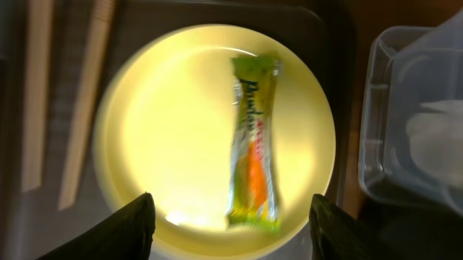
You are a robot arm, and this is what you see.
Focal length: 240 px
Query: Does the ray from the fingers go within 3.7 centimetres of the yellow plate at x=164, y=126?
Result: nope
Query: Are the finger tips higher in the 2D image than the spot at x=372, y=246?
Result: yep
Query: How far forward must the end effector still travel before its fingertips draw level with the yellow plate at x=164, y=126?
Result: 4.5 inches
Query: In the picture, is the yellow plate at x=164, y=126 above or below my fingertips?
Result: above
